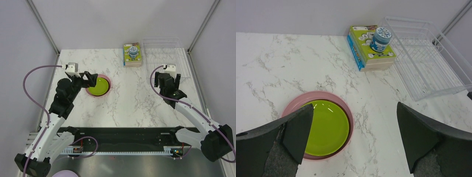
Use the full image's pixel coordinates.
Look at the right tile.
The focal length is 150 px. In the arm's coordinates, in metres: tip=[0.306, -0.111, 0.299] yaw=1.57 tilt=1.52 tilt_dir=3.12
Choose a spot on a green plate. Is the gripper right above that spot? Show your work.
Green plate: at (326, 127)
Going straight down, the gripper lands at: (328, 157)
Offset right in the image ≈ -0.011 m
Offset up in the image ≈ 0.081 m
Image right, in the arm's axes = (cos(yaw), sin(yaw)) = (cos(1.57), sin(1.57)) = (0.001, 1.000)
Image up, in the arm's axes = (-sin(yaw), cos(yaw)) = (-1.000, 0.001)
Move = offset right × image right + offset up × image up = -0.011 × (0.001, 1.000) + 0.081 × (-1.000, 0.001) = (-0.081, -0.011) m
Goal = tip + move = (0.306, -0.111) + (-0.081, -0.011) = (0.225, -0.122) m
Distance to move = √((-0.081)² + (-0.011)²) = 0.082 m
Lined up (within 0.02 m)? 0.082 ≥ 0.02, so no
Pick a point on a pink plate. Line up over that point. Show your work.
Pink plate: at (319, 96)
Going straight down, the gripper lands at: (328, 157)
Offset right in the image ≈ -0.045 m
Offset up in the image ≈ 0.177 m
Image right, in the arm's axes = (cos(yaw), sin(yaw)) = (cos(1.57), sin(1.57)) = (0.001, 1.000)
Image up, in the arm's axes = (-sin(yaw), cos(yaw)) = (-1.000, 0.001)
Move = offset right × image right + offset up × image up = -0.045 × (0.001, 1.000) + 0.177 × (-1.000, 0.001) = (-0.177, -0.045) m
Goal = tip + move = (0.306, -0.111) + (-0.177, -0.045) = (0.129, -0.156) m
Distance to move = √((-0.177)² + (-0.045)²) = 0.183 m
Lined up before moving (within 0.02 m)? 0.183 ≥ 0.02, so no
